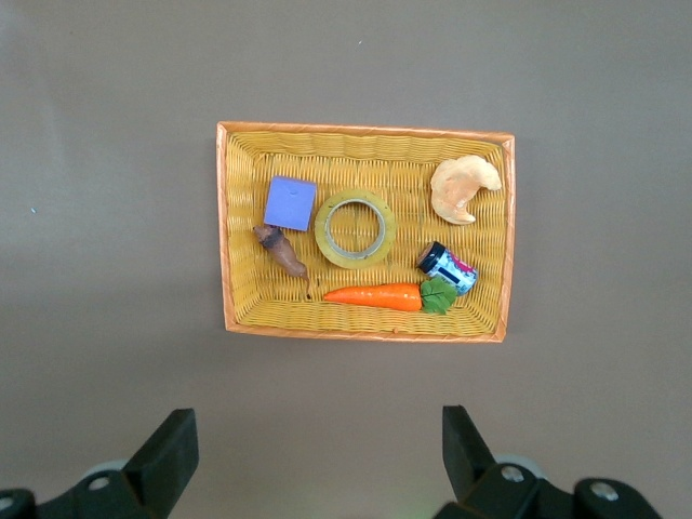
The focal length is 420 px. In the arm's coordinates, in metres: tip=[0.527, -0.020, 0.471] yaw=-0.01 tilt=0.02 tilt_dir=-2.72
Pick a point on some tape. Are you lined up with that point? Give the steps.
Tape: at (322, 230)
Spot straight below the gripper: (344, 265)
Offset right in the picture: about -0.028 m
Offset up in the picture: about 0.050 m
Picture right, in the arm's axes = (cos(yaw), sin(yaw)) = (cos(-0.01), sin(-0.01)) = (1.000, -0.010)
Picture up, in the arm's axes = (-sin(yaw), cos(yaw)) = (0.010, 1.000)
Move = offset right * picture right + offset up * picture up = -0.028 * (1.000, -0.010) + 0.050 * (0.010, 1.000) = (-0.028, 0.050) m
Target = tip + move = (0.527, -0.020) + (-0.028, 0.050) = (0.499, 0.030) m
Length of the move = sqrt((-0.028)^2 + 0.050^2) = 0.057 m
Lined up (within 0.02 m)? 0.057 >= 0.02, so no
